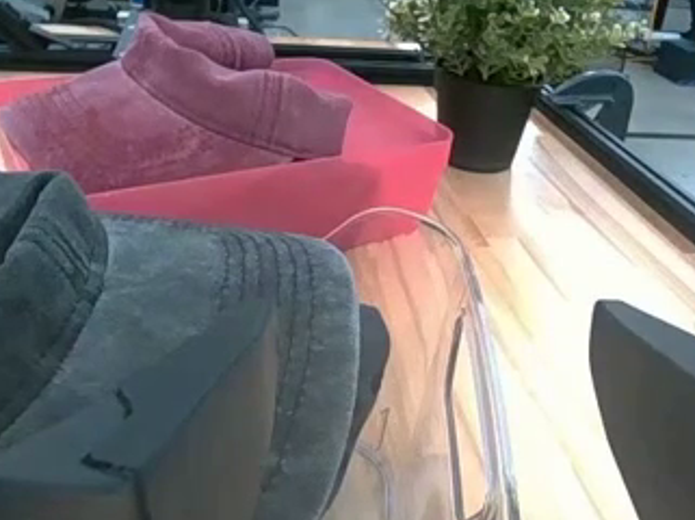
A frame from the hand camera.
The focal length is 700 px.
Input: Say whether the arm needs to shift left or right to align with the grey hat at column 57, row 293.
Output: left
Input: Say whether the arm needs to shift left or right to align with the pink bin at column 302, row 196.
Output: left
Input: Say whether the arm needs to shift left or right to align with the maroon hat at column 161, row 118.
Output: left
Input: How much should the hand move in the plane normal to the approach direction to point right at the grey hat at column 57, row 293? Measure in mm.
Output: left 94 mm, down 29 mm
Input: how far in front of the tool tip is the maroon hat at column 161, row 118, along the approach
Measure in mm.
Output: 288 mm
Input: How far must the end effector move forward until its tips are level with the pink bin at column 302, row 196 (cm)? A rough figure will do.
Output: 28 cm
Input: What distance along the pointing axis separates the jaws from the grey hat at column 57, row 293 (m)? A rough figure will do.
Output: 0.07 m
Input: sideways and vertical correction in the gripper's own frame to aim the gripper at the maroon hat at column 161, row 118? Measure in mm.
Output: left 131 mm, down 32 mm
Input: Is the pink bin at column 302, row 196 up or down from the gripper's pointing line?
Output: down
